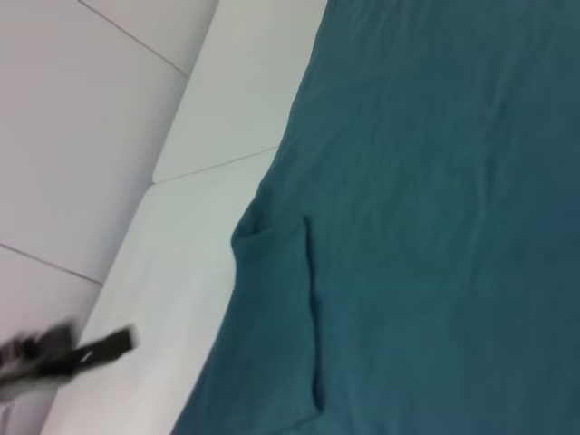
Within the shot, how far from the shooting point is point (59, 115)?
817 millimetres

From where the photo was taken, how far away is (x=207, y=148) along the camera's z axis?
0.763m

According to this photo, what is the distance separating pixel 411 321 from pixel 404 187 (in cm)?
11.2

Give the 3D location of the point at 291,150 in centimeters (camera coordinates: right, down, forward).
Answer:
(-0.4, -7.2, 57.6)

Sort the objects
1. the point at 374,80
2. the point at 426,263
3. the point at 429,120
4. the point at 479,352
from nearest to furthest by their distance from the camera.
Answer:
the point at 479,352 < the point at 426,263 < the point at 429,120 < the point at 374,80

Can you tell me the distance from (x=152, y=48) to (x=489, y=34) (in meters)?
0.638

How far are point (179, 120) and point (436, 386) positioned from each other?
2.236 feet

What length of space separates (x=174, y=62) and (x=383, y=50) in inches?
20.34

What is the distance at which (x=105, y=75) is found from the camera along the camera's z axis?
0.865 metres

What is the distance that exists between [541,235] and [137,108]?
0.725 metres

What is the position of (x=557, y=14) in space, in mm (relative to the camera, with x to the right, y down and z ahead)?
(186, -145, 392)

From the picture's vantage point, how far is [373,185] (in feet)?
1.499

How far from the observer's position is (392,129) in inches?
18.58

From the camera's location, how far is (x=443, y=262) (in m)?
0.369

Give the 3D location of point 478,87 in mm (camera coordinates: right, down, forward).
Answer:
(139, -100, 418)

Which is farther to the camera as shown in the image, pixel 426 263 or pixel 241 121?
pixel 241 121

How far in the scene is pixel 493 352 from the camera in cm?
31.5

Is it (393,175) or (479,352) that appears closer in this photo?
(479,352)

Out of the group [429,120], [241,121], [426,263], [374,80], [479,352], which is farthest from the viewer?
[241,121]

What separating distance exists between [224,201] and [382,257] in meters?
0.290

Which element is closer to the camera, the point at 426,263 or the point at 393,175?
the point at 426,263

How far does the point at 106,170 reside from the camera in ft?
2.821

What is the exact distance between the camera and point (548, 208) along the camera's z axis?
328 millimetres
